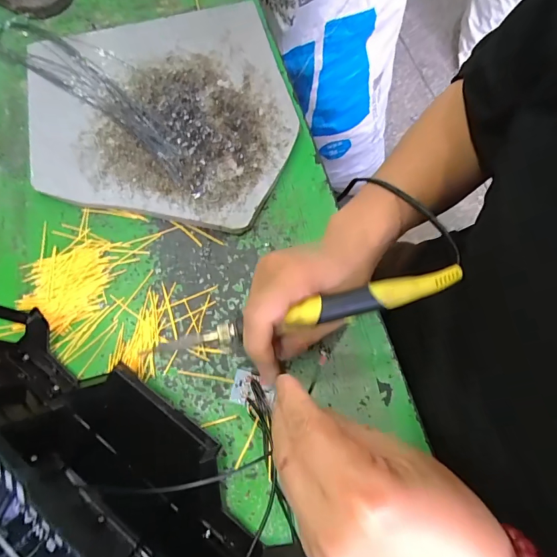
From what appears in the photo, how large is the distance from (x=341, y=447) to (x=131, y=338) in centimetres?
20.3

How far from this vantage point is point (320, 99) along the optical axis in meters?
0.769

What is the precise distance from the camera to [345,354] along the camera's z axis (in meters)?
0.296

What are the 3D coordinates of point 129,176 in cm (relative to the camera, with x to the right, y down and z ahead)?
(-13.8, -9.4, 35.2)

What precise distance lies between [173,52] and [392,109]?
1.097 metres

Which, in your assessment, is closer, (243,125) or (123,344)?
(123,344)

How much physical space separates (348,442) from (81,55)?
46.5cm

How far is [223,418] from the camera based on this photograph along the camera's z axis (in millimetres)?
274

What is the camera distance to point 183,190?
34.4 centimetres

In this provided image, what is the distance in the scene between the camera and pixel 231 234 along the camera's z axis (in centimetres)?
33.7

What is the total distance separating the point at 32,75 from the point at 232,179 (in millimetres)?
258

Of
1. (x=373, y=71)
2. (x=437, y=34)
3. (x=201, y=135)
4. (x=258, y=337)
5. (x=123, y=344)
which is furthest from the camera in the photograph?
(x=437, y=34)

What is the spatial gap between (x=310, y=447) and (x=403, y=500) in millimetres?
40

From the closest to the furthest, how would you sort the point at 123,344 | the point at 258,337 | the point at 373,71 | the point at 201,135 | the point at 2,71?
the point at 258,337
the point at 123,344
the point at 201,135
the point at 2,71
the point at 373,71

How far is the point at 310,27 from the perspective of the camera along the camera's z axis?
0.621 metres

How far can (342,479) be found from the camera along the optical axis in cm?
14.6

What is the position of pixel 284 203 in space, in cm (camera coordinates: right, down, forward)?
(0.5, -6.8, 35.4)

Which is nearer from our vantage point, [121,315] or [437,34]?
[121,315]

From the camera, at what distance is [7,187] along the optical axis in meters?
0.360

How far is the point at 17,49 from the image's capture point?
437 millimetres

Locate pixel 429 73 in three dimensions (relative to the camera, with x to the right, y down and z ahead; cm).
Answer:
(52.8, -71.5, 141.0)

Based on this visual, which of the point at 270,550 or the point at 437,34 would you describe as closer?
the point at 270,550

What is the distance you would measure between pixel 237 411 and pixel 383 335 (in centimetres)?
12.7
